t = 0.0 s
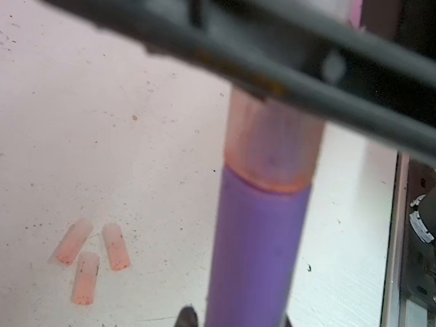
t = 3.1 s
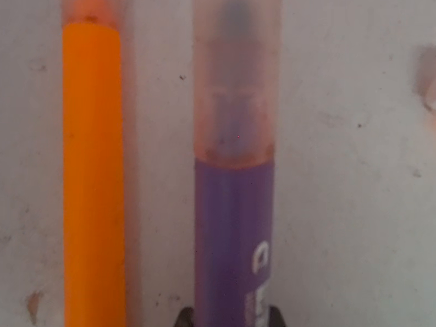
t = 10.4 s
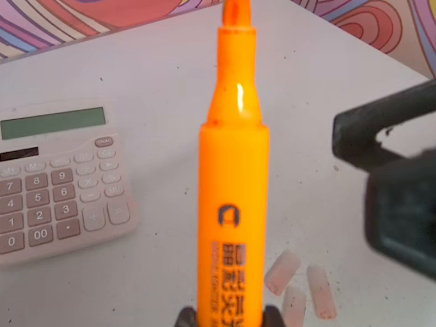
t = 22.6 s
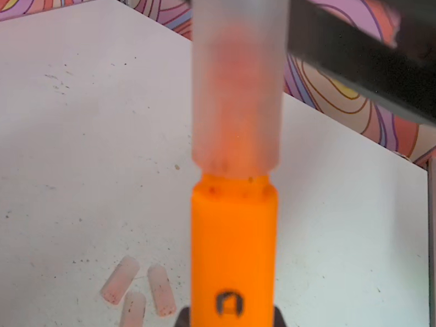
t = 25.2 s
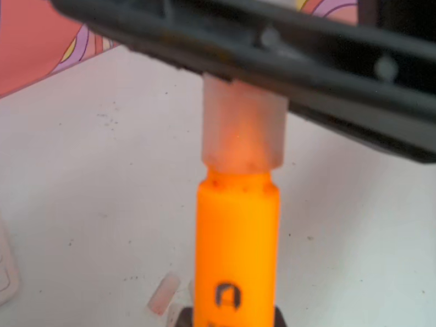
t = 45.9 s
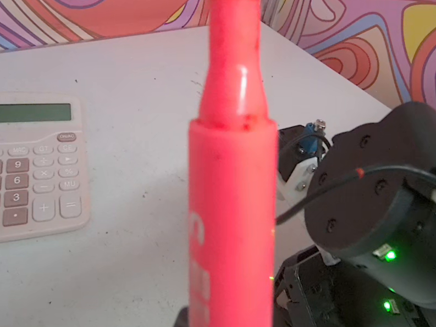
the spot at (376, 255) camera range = 0.147 meters
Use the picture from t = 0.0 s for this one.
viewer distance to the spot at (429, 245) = 0.413 meters
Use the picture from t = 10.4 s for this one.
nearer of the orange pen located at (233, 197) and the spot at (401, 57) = The orange pen located at (233, 197)
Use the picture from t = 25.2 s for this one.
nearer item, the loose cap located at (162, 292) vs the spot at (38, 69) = The loose cap located at (162, 292)
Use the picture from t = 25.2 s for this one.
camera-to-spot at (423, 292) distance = 0.410 meters
